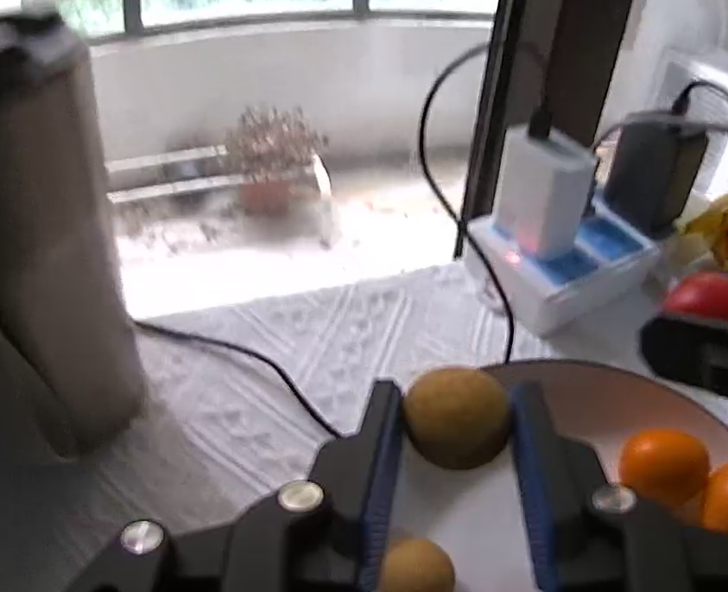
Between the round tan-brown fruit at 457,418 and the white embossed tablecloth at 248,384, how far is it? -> 14.6 centimetres
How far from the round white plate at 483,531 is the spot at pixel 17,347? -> 17.3 centimetres
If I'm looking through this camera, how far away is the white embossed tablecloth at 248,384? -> 23.4 centimetres
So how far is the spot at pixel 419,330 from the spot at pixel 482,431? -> 15.5 centimetres
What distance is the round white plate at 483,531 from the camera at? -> 17.8 centimetres
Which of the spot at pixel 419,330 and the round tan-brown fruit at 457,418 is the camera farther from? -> the spot at pixel 419,330
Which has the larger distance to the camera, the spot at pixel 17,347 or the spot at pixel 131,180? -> the spot at pixel 131,180
